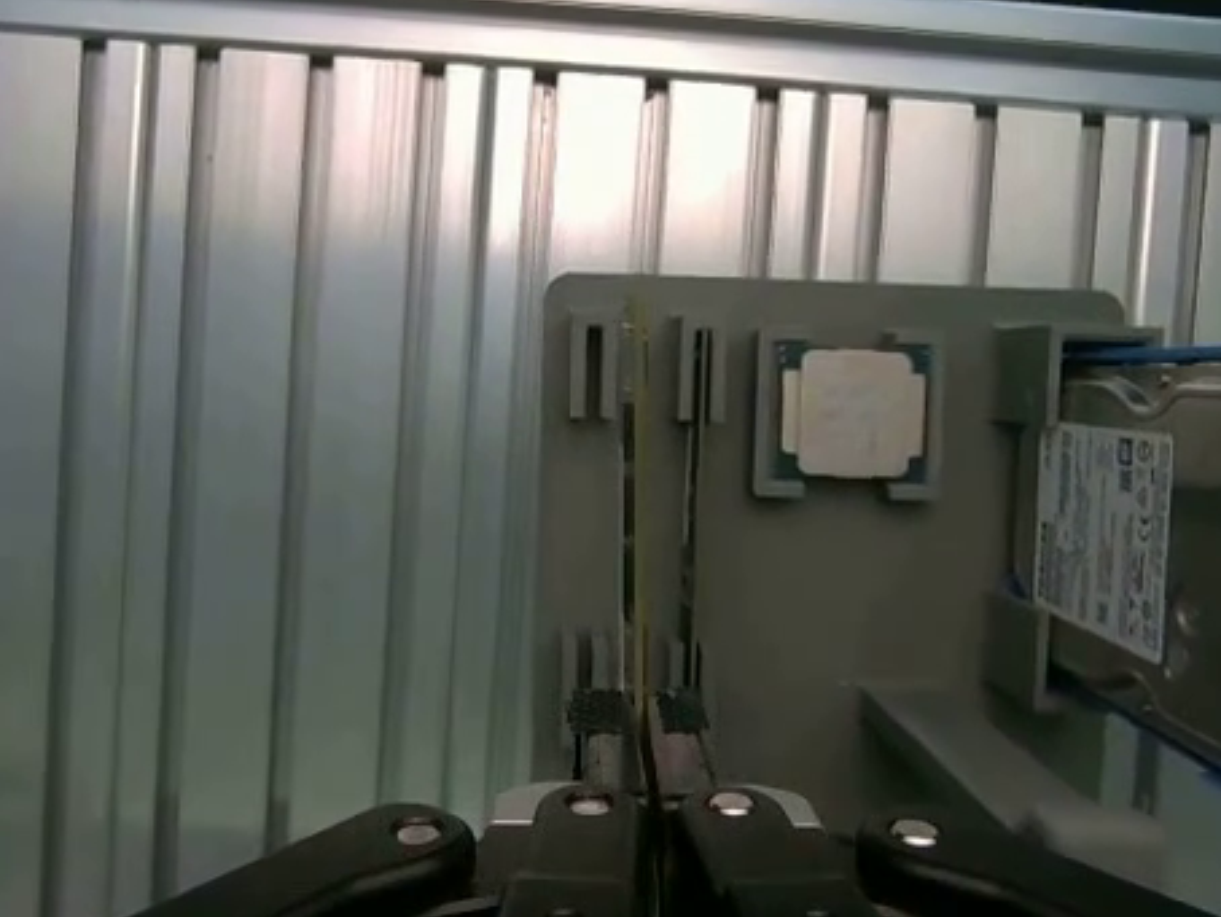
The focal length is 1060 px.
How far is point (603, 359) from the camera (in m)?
0.352
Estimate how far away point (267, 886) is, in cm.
9.0
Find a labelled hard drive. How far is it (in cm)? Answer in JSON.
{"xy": [1219, 598], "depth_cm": 25.9}
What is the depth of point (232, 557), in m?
0.376
